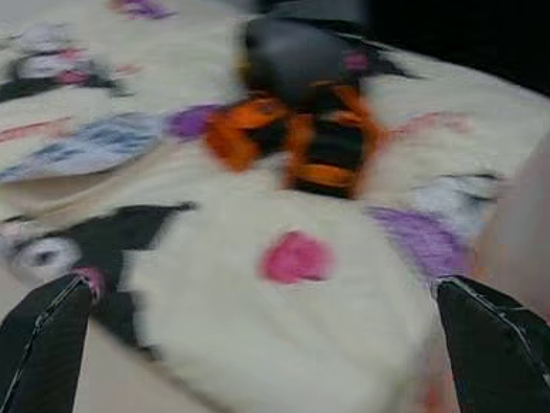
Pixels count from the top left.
Input: In the actual world, the cartoon-print cushion at (199, 207) is how far from the spot at (196, 90)?
Output: 10.4 inches
Input: Measured from the camera, is the cartoon-print cushion at (199, 207) farther than the spot at (255, 318)? (yes/no)
Output: Yes
Input: farther from camera: the spot at (360, 50) or the spot at (540, 364)?
Output: The spot at (360, 50)
Input: Checking: how far is the spot at (34, 156) from my camera right now?
Output: 27.1 inches
Input: Depth to the spot at (391, 257), please.
Output: 22.1 inches
Input: Please determine how far apart the spot at (255, 318) and the spot at (391, 257) are.
Output: 5.8 inches
Input: How far back from the lens is the spot at (46, 118)?
Output: 30.1 inches
